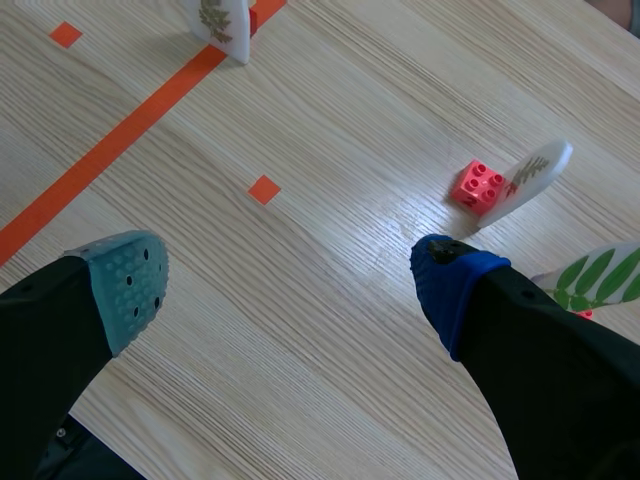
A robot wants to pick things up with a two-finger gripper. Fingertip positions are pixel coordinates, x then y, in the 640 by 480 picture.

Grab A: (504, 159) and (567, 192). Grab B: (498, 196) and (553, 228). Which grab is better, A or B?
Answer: A

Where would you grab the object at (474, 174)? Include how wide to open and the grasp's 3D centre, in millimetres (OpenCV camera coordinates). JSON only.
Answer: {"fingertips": [[510, 156], [564, 182]], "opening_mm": 45, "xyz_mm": [156, -51, 286]}

